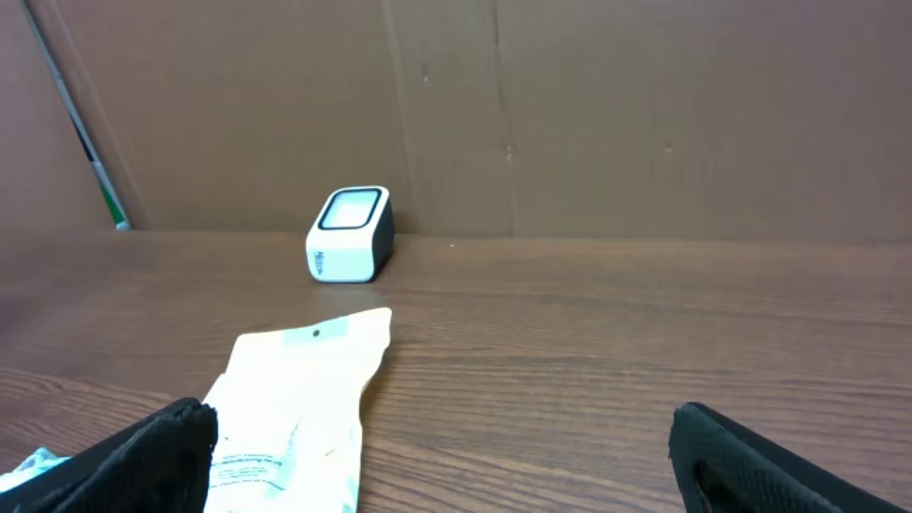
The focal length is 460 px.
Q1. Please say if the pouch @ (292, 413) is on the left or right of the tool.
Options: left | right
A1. left

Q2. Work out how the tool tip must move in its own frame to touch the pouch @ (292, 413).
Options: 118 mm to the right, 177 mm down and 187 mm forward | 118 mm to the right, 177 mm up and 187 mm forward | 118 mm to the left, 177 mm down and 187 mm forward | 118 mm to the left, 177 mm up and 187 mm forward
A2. 118 mm to the left, 177 mm down and 187 mm forward

